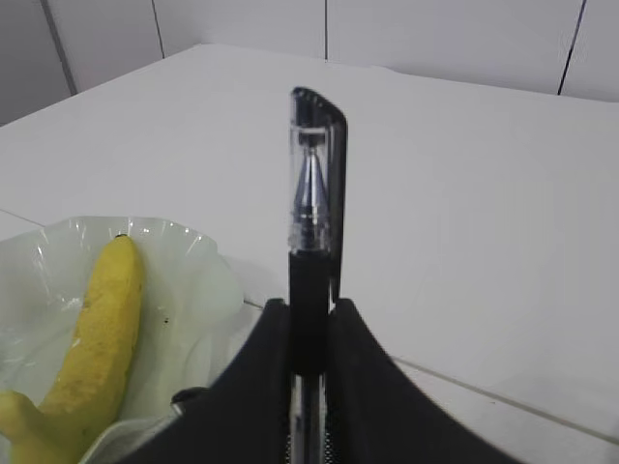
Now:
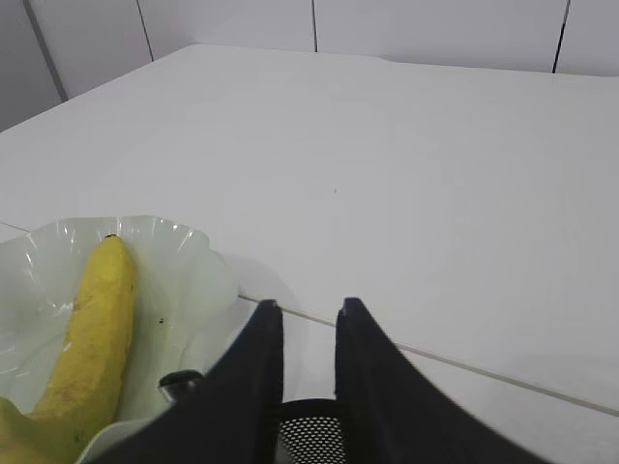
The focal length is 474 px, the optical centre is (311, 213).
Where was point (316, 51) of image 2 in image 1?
[326, 58]
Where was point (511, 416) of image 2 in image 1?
[499, 432]
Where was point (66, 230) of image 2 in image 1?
[77, 226]
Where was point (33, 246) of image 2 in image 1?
[45, 241]
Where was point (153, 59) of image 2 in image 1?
[164, 56]
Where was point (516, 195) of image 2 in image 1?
[516, 216]
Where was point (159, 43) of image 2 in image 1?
[170, 39]
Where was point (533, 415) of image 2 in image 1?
[521, 432]
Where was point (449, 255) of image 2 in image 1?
[447, 272]
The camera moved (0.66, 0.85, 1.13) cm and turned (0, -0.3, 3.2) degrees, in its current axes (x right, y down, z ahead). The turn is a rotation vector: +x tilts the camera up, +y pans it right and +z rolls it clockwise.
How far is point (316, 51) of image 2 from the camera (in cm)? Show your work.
Match in image 1: (326, 58)
Lens distortion: small
Corrected for the turn = (326, 58) rotated by (0, 0.3, -3.2) degrees = (320, 57)
Shift in y = 57 − 51 = 6 px, too small to triangulate
Estimated depth ≈ 91.0 cm
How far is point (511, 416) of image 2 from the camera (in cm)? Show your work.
Match in image 1: (499, 432)
Lens distortion: small
Corrected for the turn = (499, 432) rotated by (0, 0.3, -3.2) degrees = (514, 422)
Shift in y = 422 − 416 = 6 px, too small to triangulate
Estimated depth ≈ 26.7 cm
